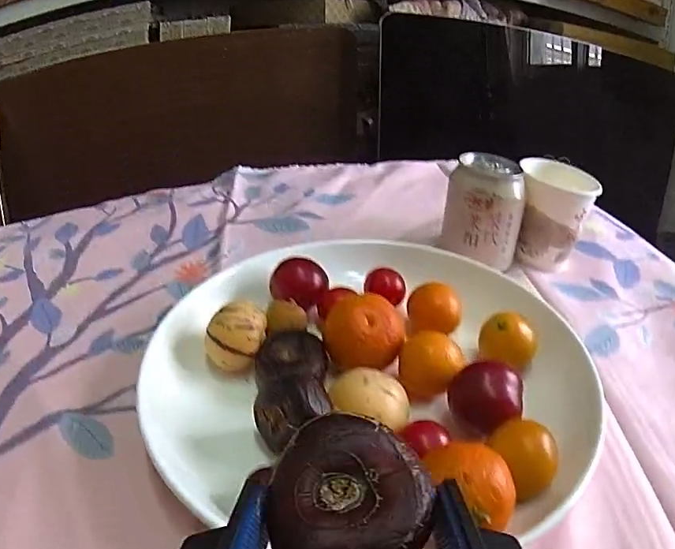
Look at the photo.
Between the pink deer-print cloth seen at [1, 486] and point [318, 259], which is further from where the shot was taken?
point [318, 259]
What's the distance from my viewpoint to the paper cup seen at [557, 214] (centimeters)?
36.9 cm
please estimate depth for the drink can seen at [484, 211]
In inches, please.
14.3 in
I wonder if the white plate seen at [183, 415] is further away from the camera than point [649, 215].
nope
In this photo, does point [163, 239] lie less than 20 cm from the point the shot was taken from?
nope
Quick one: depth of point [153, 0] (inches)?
38.1 in
